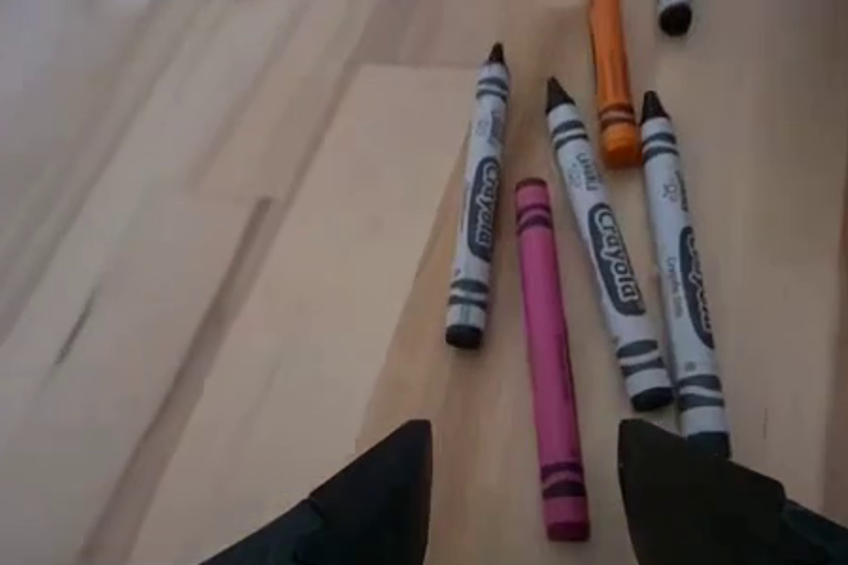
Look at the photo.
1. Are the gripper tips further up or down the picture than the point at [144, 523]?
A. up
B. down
A. up
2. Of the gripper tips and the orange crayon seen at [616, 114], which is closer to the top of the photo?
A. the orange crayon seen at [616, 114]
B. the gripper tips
A. the orange crayon seen at [616, 114]
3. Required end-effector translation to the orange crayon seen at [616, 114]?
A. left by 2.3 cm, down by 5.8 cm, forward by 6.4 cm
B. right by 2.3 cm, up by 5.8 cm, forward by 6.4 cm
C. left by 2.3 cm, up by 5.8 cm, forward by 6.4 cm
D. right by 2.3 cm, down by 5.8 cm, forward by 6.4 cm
B. right by 2.3 cm, up by 5.8 cm, forward by 6.4 cm
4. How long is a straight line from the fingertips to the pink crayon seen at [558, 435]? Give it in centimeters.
1.4 cm
